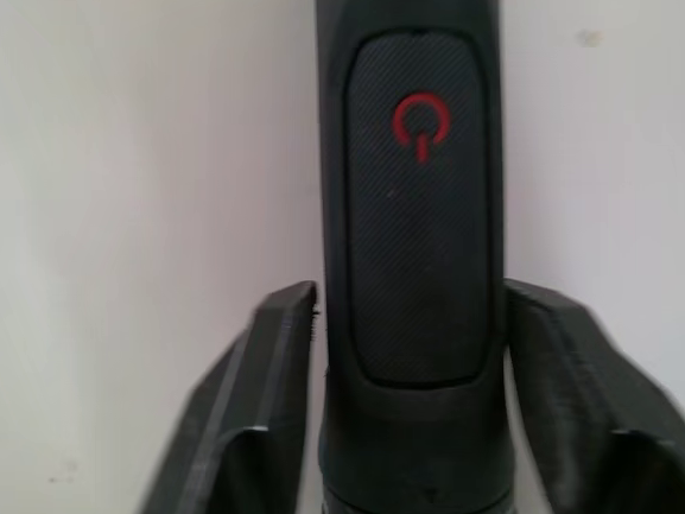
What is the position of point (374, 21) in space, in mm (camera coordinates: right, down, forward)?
(5, -37, 73)

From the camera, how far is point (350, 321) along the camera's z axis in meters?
0.080

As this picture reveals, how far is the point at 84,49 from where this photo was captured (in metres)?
0.106

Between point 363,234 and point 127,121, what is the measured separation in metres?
0.065

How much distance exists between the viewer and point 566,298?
3.08 inches

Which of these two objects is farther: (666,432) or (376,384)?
(376,384)

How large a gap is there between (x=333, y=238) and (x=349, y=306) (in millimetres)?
12

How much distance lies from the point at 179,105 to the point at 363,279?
59 mm

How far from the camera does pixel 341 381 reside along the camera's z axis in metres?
0.083

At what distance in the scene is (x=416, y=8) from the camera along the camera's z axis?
0.238 ft

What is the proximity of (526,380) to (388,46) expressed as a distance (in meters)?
0.061

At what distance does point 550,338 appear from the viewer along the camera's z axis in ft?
0.232

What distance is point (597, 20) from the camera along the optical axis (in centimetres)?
9.9

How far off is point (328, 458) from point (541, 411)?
40mm

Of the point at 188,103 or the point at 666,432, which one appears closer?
the point at 666,432

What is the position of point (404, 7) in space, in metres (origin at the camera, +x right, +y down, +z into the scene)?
(0.010, -0.040, 0.073)

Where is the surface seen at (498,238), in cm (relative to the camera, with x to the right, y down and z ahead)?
(2.7, -0.3, 7.9)

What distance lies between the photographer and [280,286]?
100 millimetres

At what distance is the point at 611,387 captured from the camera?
6.1 centimetres

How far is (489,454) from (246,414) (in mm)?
46

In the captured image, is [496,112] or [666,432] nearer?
[666,432]
